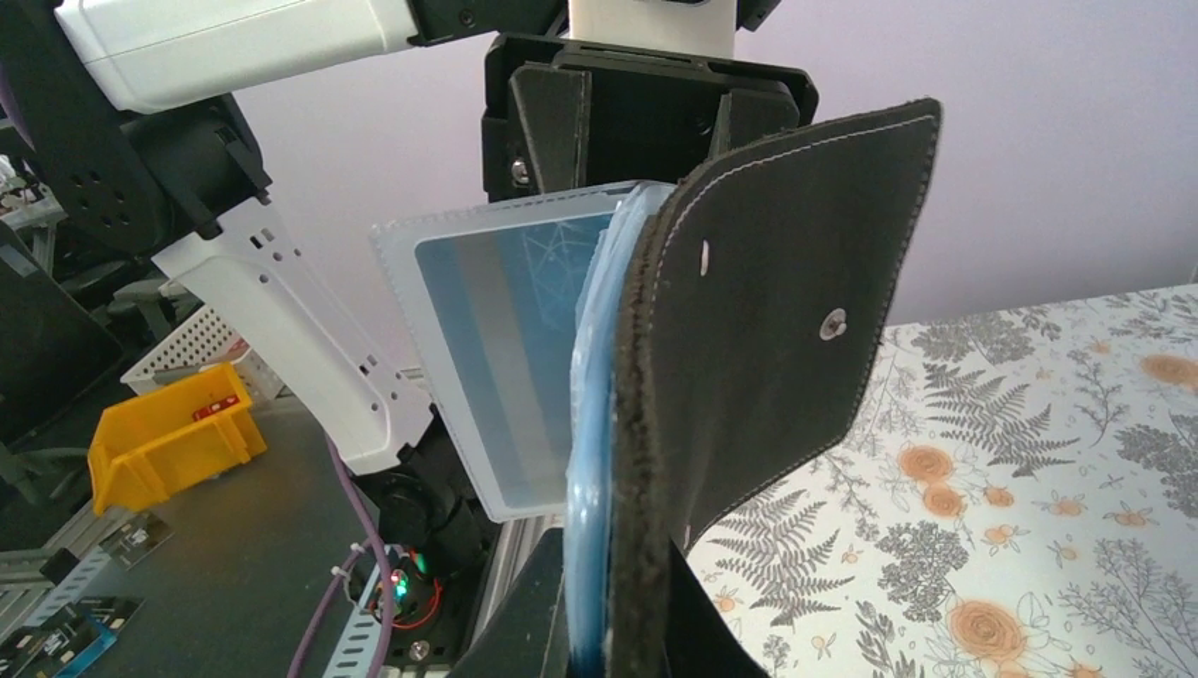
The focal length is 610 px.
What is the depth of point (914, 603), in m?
0.414
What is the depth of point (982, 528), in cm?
44.7
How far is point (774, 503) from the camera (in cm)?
51.1
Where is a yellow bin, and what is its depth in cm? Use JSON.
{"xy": [160, 451], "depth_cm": 67.2}
